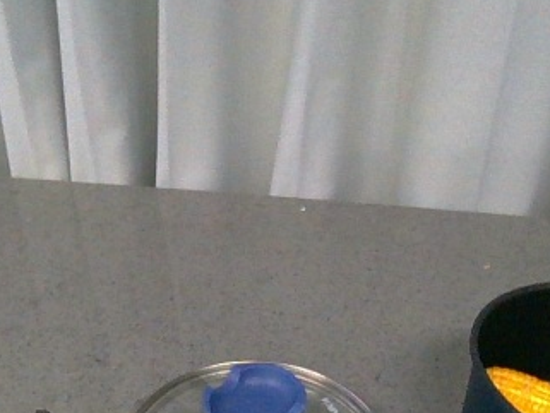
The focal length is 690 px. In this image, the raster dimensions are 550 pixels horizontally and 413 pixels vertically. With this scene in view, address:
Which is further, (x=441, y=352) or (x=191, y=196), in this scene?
(x=191, y=196)

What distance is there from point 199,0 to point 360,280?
12.20 inches

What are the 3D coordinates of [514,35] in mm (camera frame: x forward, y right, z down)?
(669, 225, -159)

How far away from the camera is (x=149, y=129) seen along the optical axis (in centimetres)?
78.5

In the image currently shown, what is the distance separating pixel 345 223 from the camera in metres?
0.727

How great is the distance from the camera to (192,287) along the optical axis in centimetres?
60.0

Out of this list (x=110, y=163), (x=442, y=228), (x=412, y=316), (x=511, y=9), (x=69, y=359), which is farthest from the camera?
(x=110, y=163)

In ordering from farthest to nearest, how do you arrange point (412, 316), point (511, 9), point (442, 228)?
1. point (442, 228)
2. point (511, 9)
3. point (412, 316)

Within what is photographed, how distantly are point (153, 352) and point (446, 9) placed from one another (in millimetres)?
417

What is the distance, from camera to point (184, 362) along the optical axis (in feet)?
1.637

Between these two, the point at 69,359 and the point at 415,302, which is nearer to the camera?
the point at 69,359

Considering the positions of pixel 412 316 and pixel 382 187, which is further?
pixel 382 187

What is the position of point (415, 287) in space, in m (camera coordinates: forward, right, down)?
(0.606, 0.125, 0.072)

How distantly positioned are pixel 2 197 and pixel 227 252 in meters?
0.291

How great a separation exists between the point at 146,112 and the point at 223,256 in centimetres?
21.5

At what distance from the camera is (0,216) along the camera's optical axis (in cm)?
73.0

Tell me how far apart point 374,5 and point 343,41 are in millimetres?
44

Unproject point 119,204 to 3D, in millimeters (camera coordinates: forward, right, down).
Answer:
(763, -173, -1)

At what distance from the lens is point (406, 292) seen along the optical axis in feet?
1.966

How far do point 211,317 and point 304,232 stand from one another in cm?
18.4

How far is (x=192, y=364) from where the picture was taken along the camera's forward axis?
497 mm

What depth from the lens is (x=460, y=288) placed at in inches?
23.77

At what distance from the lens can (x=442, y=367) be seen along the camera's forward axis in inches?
19.78
